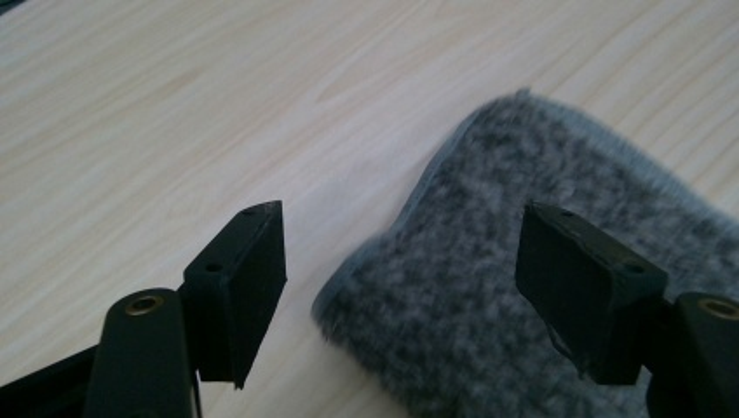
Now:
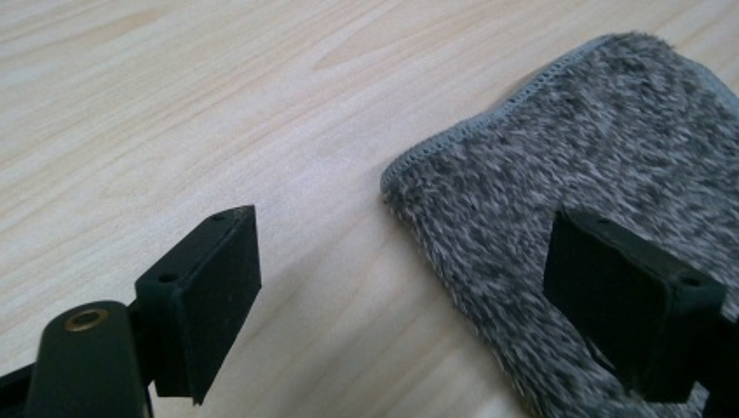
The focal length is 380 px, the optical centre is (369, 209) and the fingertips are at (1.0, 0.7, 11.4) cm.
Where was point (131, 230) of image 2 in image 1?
[188, 241]
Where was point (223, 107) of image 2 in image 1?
[250, 140]
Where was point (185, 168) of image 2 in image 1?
[224, 190]
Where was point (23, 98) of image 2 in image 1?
[111, 149]
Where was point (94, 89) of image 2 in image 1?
[159, 136]
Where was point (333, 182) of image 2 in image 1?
[336, 192]
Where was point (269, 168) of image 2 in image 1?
[286, 185]
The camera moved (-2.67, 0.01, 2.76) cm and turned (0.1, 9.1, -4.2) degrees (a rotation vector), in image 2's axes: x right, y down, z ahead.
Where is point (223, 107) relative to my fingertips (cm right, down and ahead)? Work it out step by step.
Same point in image 1: (250, 140)
Lens distortion: small
With the camera's turn undone = (250, 140) rotated by (-0.1, -9.1, 4.2) degrees = (186, 125)
Shift in x = 186 - 223 = -37 px
Pixels from centre = 186 - 369 = -183 px
Depth = (focal length * move right - pixels from centre * move ahead) / shift = (380 * (-2.67) - (-183) * 2.76) / (-37) = (-1014.6 - (-505.08)) / (-37) = -509.52 / (-37) = 13.8 cm
Right of the camera = (x - centre x) * depth / focal length = (223 - 369) * 13.8 / 380 = -5.3 cm
Down from the camera = (y - centre y) * depth / focal length = (107 - 209) * 13.8 / 380 = -3.7 cm
From the fingertips = (right, down, depth) - fingertips = (-5.3, -3.7, 13.8) - (1.0, 0.7, 11.4) = (-6.3, -4.4, 2.4) cm
Between the fingers? no
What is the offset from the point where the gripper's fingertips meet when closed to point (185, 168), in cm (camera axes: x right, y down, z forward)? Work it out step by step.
Same point in image 1: (224, 190)
Lens distortion: small
With the camera's turn undone = (224, 190) rotated by (-0.1, -9.1, 4.2) degrees = (152, 175)
Shift in x = 152 - 185 = -33 px
Pixels from centre = 152 - 369 = -217 px
Depth = (focal length * move right - pixels from centre * move ahead) / shift = (380 * (-2.67) - (-217) * 2.76) / (-33) = (-1014.6 - (-598.92)) / (-33) = -415.68 / (-33) = 12.6 cm
Right of the camera = (x - centre x) * depth / focal length = (185 - 369) * 12.6 / 380 = -6.1 cm
Down from the camera = (y - centre y) * depth / focal length = (168 - 209) * 12.6 / 380 = -1.4 cm
From the fingertips = (right, down, depth) - fingertips = (-6.1, -1.4, 12.6) - (1.0, 0.7, 11.4) = (-7.1, -2.1, 1.2) cm
Between the fingers? no
